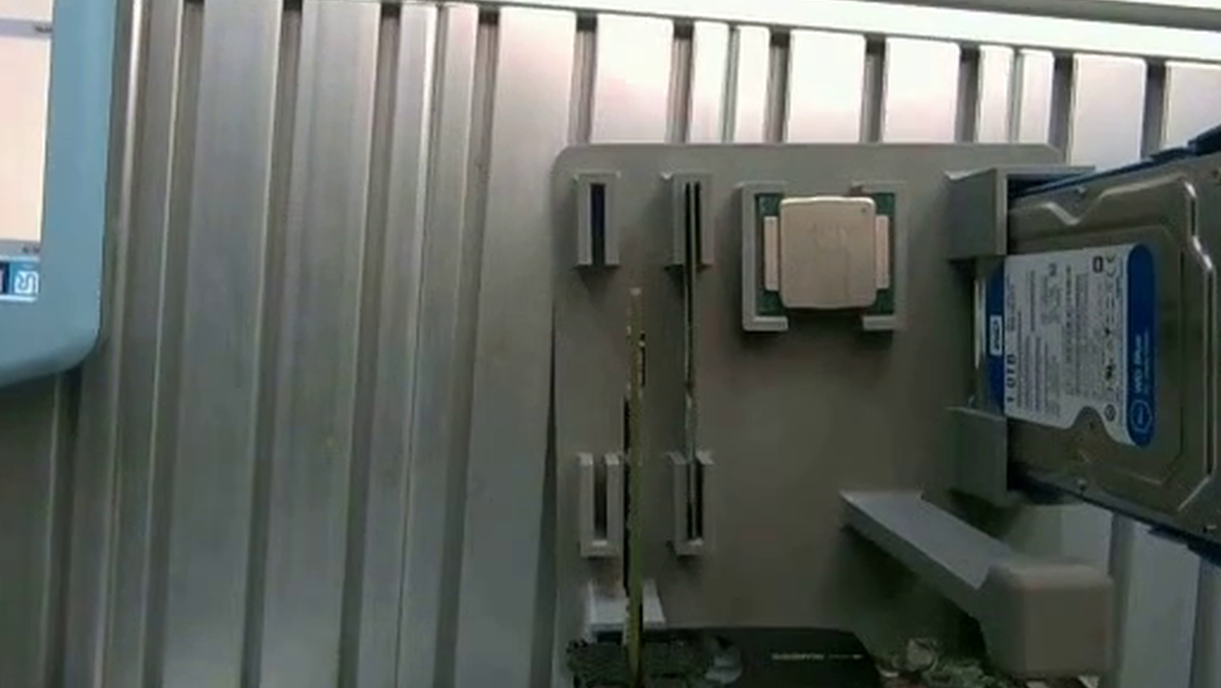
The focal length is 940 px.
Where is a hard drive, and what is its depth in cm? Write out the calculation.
Position in the image: (1146, 353)
Edge pixels: (1148, 163), (1148, 520)
Size in the image = 520 − 163 = 357 px
Actual size ≈ 10.2 cm
Depth = focal length × actual size ÷ size in the image = 940 × 10.2 ÷ 357 = 26.9 cm
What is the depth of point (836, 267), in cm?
36.2
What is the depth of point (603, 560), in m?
0.369
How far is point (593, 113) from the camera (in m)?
0.381
